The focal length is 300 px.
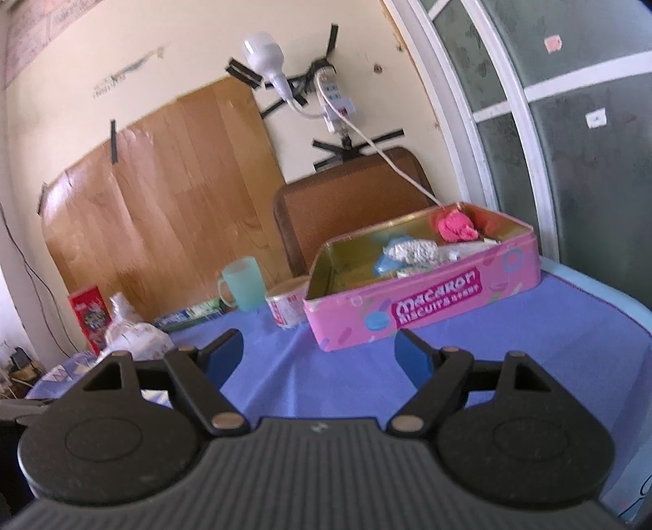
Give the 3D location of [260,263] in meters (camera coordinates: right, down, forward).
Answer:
(-0.133, 0.005, 0.689)

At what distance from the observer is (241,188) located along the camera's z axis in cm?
65.0

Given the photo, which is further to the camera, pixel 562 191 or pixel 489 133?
pixel 489 133

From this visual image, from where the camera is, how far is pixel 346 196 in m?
0.64

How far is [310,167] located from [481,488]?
2.181ft

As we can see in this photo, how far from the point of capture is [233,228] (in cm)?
67.2

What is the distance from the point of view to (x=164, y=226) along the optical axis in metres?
0.66

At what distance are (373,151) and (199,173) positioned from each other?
0.40 meters

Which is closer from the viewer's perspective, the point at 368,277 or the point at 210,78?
the point at 368,277

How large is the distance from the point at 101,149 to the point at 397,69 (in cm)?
77.4

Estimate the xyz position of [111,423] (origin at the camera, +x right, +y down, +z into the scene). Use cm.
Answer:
(-4.4, 3.5, 4.7)

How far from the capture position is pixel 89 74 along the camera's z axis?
552 millimetres

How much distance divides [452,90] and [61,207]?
1.07m

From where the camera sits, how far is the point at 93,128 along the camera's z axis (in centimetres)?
59.2

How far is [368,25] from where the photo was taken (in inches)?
22.69

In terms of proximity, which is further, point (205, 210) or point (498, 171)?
point (205, 210)

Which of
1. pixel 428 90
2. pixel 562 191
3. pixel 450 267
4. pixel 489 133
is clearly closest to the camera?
pixel 450 267

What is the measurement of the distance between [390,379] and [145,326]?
0.47 metres

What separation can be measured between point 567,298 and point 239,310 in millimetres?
582

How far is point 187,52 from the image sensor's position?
0.57 meters

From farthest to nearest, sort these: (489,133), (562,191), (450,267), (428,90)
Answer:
(428,90) → (489,133) → (562,191) → (450,267)

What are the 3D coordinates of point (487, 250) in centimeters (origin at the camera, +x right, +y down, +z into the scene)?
(17.7, -1.0, 28.3)

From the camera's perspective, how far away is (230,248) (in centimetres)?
68.2
